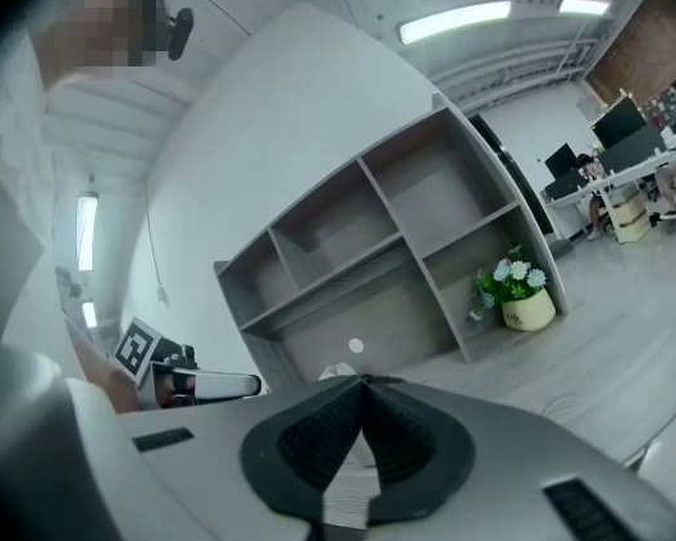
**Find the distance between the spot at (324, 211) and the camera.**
61.5 cm.

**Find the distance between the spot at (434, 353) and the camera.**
49.1 cm.

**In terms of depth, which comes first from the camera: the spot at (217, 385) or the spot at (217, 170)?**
The spot at (217, 385).

